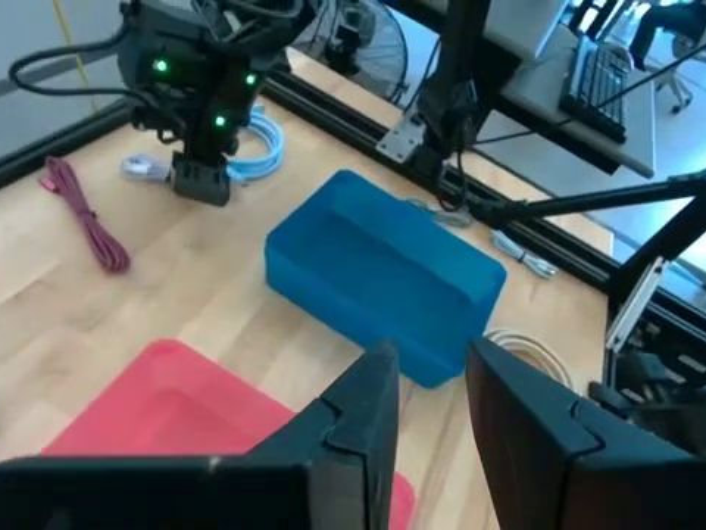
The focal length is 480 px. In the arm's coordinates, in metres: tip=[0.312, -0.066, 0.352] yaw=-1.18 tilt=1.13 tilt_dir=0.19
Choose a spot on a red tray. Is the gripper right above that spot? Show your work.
Red tray: pixel (178, 407)
Spot straight below the gripper: below the picture
Error right in the picture ≈ -0.065 m
Error up in the picture ≈ 0.137 m
Picture right, in the arm's axes = (cos(yaw), sin(yaw)) = (cos(-1.18), sin(-1.18)) = (0.381, -0.925)
Picture up, in the arm's axes = (-sin(yaw), cos(yaw)) = (0.925, 0.381)
Move = error right × picture right + error up × picture up = -0.065 × (0.381, -0.925) + 0.137 × (0.925, 0.381) = (0.102, 0.112) m
New position = tip + move = (0.312, -0.066) + (0.102, 0.112) = (0.414, 0.046) m
Distance to move = √(0.102² + 0.112²) = 0.151 m
Lined up (within 0.02 m)? 0.151 ≥ 0.02, so no
